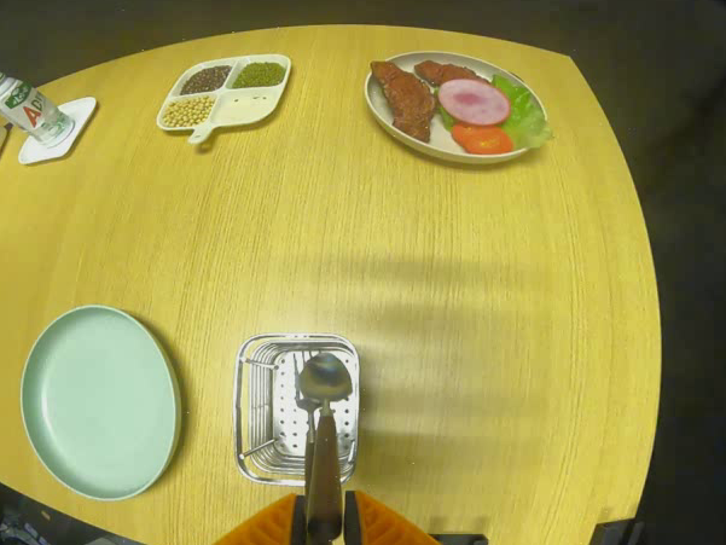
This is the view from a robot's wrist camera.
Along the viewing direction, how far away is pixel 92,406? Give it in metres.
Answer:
I'd say 0.309 metres.
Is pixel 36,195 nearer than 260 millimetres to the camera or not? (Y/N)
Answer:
N
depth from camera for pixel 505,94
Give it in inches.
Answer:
16.1 inches.
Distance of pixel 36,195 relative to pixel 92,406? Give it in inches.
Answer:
About 14.9 inches.
